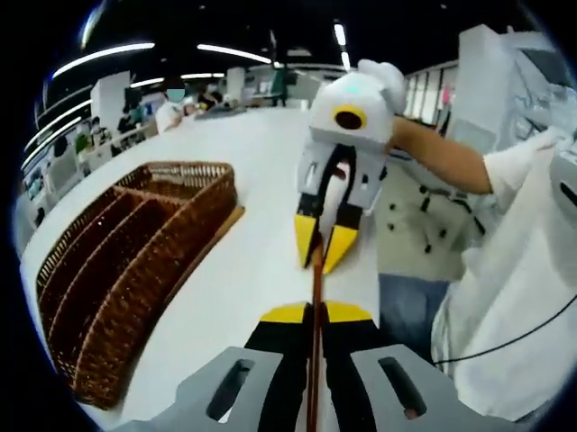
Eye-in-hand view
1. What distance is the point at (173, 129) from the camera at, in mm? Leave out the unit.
895
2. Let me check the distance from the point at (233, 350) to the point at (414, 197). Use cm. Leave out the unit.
213.6
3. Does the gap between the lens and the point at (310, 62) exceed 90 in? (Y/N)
Y
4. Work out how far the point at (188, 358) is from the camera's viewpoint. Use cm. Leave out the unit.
9.6
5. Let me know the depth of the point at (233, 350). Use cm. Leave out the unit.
5.7
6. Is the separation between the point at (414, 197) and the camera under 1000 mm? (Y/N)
N
